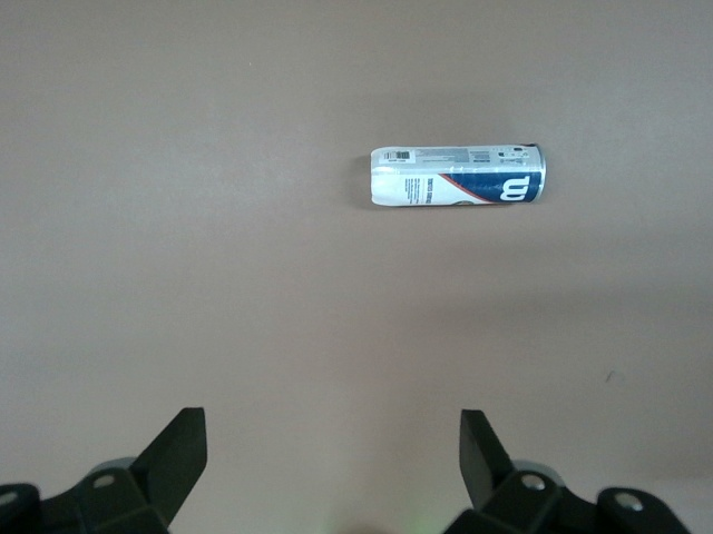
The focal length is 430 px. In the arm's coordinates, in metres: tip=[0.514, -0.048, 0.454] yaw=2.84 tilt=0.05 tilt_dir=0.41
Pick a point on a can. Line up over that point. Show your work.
Can: pixel (498, 172)
Where the gripper would land: (364, 277)
Error right in the image ≈ 0.166 m
Error up in the image ≈ 0.134 m
Image right, in the arm's axes = (cos(yaw), sin(yaw)) = (cos(2.84), sin(2.84)) = (-0.955, 0.297)
Image up, in the arm's axes = (-sin(yaw), cos(yaw)) = (-0.297, -0.955)
Move = error right × image right + error up × image up = 0.166 × (-0.955, 0.297) + 0.134 × (-0.297, -0.955) = (-0.198, -0.079) m
Goal = tip + move = (0.514, -0.048) + (-0.198, -0.079) = (0.316, -0.127) m
Length of the move = √((-0.198)² + (-0.079)²) = 0.213 m
Lined up before the move (within 0.02 m)? 0.213 ≥ 0.02, so no
